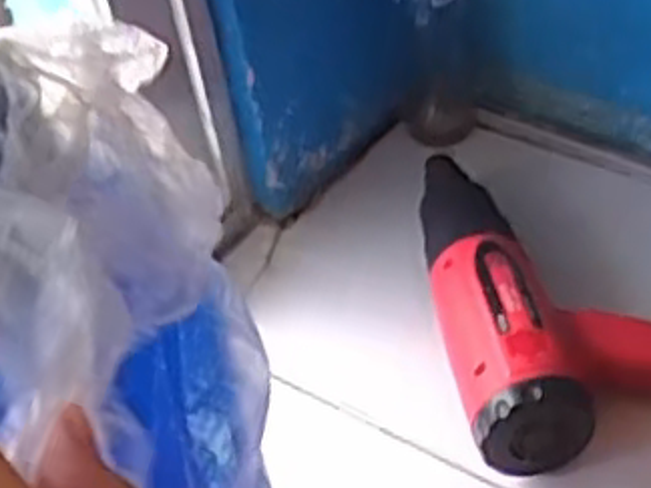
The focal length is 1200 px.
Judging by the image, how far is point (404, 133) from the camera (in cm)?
102.4

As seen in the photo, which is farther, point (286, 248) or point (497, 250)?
point (286, 248)

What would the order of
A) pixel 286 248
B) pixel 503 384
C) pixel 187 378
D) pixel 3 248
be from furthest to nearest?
pixel 286 248 → pixel 503 384 → pixel 187 378 → pixel 3 248

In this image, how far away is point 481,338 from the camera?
731 mm

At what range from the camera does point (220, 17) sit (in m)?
0.839

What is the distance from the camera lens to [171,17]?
0.809 meters

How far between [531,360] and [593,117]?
1.125 ft

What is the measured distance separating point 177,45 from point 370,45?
0.659ft

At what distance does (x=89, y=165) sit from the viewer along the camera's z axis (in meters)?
0.333

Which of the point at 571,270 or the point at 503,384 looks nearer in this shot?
the point at 503,384

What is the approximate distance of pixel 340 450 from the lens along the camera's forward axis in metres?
0.777

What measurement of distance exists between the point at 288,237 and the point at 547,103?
0.245 metres

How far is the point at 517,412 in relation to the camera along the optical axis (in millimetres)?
687

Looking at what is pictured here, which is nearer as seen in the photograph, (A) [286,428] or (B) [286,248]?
(A) [286,428]

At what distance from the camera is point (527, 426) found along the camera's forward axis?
693mm

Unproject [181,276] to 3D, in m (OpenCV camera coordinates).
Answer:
(-0.037, 0.008, 0.324)

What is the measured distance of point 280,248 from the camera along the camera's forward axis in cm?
94.7

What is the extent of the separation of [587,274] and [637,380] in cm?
22.4

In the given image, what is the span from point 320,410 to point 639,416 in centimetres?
20.8

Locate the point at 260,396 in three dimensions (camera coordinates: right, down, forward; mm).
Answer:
(-19, 47, 376)

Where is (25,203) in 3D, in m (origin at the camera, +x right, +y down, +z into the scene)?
(-0.069, -0.009, 0.298)

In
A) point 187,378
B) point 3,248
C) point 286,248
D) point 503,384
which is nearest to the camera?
point 3,248

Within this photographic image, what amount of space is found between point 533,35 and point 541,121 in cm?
11.8
